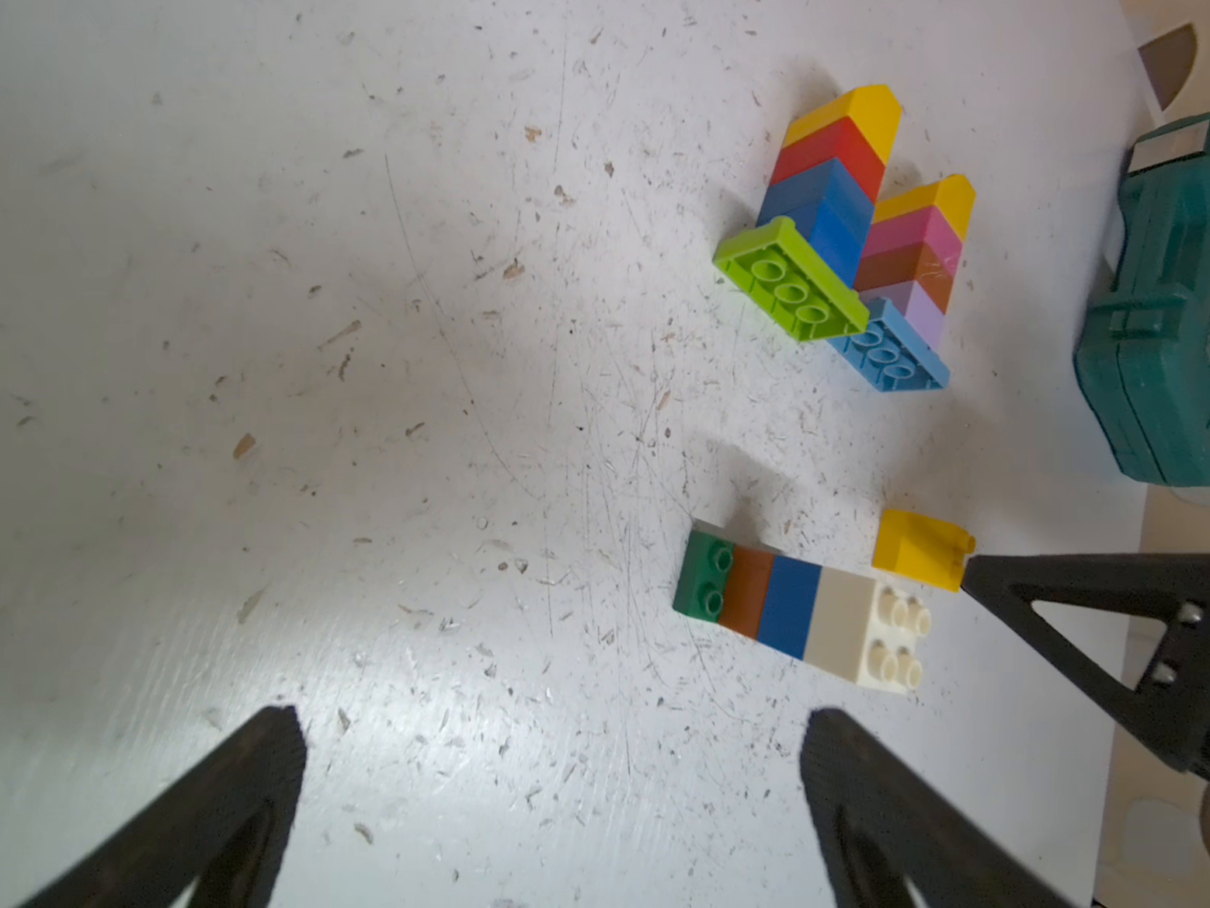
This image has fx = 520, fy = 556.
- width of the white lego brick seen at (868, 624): 3.5 centimetres
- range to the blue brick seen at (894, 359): 24.7 centimetres
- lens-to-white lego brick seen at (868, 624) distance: 16.2 centimetres
